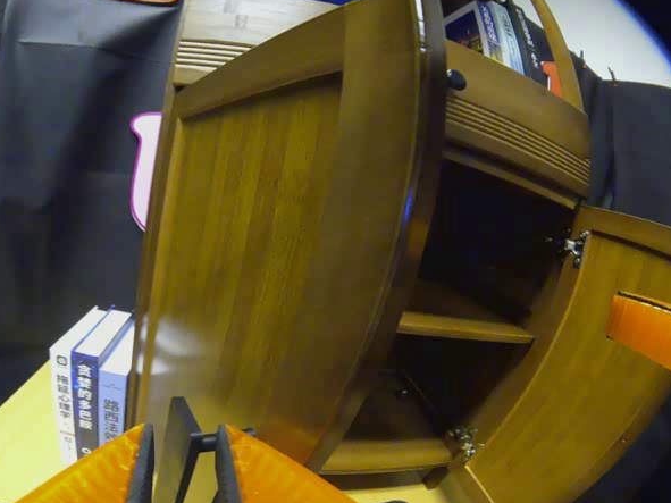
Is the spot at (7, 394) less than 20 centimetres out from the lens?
no
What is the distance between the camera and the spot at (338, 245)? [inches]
About 4.9 inches from the camera.
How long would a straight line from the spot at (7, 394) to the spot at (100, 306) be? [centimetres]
About 34.2 centimetres.
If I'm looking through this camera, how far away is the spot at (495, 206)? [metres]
It's about 0.626 metres away.
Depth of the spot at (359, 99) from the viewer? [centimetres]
The spot at (359, 99) sits about 11.7 centimetres away.
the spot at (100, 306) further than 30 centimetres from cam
yes
